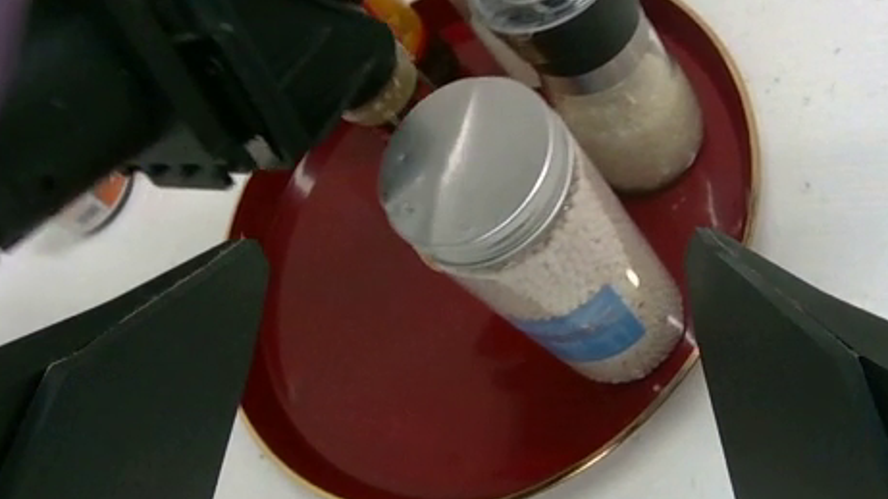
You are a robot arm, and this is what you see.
Let me know whether the silver-capped jar at <488, 185> exceeds 1 inch in width. Return JSON. -> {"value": true}
Depth of the dark-red tray at <393, 395> from the viewer? Report lengths in inches. Return JSON. -> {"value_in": 14.4}
